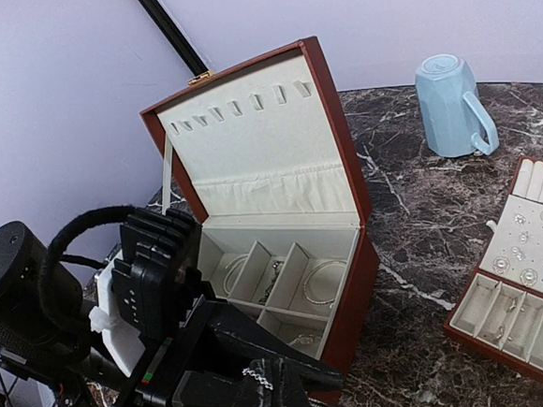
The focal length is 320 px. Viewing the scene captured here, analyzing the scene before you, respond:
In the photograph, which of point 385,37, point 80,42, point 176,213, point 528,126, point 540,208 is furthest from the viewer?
point 80,42

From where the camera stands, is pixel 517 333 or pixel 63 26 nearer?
pixel 517 333

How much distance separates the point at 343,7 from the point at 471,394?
58.3 centimetres

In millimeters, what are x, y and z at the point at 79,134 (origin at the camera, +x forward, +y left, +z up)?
(633, 439, 160)

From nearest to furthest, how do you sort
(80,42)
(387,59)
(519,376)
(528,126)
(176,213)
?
(176,213), (519,376), (528,126), (387,59), (80,42)

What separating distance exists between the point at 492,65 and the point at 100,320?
59.1cm

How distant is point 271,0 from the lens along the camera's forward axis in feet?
1.80

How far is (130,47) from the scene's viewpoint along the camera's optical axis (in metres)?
0.69

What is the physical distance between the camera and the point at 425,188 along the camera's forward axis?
1.149ft

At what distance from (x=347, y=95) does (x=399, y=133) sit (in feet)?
0.61

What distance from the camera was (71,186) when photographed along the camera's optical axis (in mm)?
633

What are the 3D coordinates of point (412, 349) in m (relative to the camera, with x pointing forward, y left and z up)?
(0.241, -0.123, -0.126)

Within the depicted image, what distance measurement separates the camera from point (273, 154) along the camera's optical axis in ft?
1.04

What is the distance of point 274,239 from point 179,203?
0.34 meters

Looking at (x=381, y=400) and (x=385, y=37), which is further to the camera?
(x=385, y=37)

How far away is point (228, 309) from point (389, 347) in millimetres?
167

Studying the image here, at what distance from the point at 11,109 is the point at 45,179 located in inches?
6.89

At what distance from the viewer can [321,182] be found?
305 mm

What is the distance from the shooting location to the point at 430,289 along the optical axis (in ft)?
0.88

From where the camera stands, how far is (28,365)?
0.516 ft

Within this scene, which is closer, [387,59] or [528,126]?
[528,126]

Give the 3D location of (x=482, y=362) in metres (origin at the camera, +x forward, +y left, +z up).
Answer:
(0.199, -0.172, -0.128)

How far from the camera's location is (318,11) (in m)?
0.52
